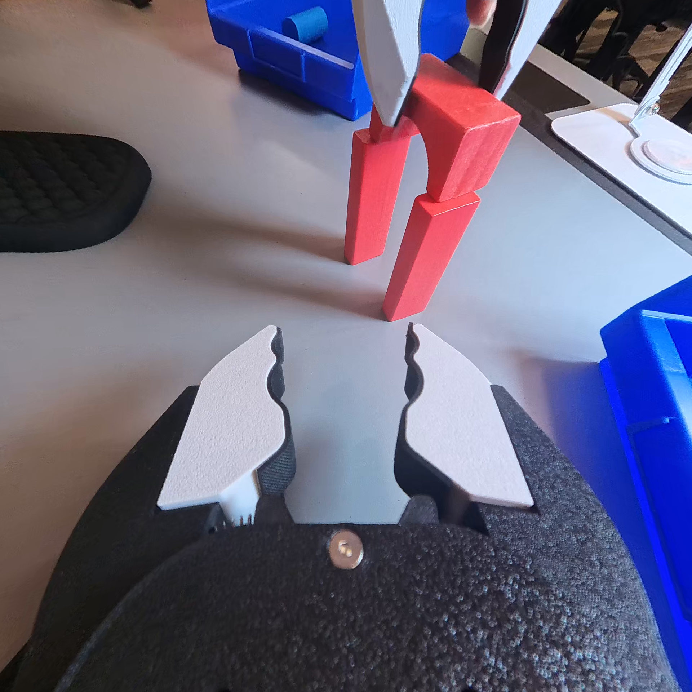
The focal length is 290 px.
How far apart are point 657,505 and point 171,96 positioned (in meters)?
0.534

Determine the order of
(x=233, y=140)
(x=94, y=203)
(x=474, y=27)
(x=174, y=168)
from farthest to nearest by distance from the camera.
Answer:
(x=474, y=27), (x=233, y=140), (x=174, y=168), (x=94, y=203)

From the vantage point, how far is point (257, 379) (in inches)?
3.70

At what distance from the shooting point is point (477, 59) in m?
0.427

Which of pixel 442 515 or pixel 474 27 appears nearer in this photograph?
pixel 442 515

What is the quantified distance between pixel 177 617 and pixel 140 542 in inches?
0.72

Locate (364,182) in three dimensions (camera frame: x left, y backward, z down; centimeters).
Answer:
(-1.1, -16.9, -9.5)

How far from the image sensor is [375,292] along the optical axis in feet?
0.724

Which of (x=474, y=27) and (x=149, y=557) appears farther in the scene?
(x=474, y=27)

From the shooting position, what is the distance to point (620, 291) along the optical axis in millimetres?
235

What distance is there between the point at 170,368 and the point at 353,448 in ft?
0.408

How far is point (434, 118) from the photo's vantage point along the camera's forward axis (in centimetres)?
11.5

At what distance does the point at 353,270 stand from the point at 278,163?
0.151 metres

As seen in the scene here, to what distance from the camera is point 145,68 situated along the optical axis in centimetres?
35.7

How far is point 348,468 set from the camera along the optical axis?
0.533 feet

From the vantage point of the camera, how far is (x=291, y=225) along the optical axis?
24.8 centimetres

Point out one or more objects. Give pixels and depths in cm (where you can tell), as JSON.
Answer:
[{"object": "blue bin", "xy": [299, 71], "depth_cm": 30.3}, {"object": "black mesh chair seat", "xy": [56, 191]}, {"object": "red arch block", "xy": [471, 142], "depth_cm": 11.1}, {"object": "blue cylinder", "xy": [305, 24], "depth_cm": 38.0}, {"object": "grey table", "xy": [168, 318], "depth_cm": 20.0}]

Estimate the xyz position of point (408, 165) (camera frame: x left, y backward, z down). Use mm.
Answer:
(-64, -297, -185)
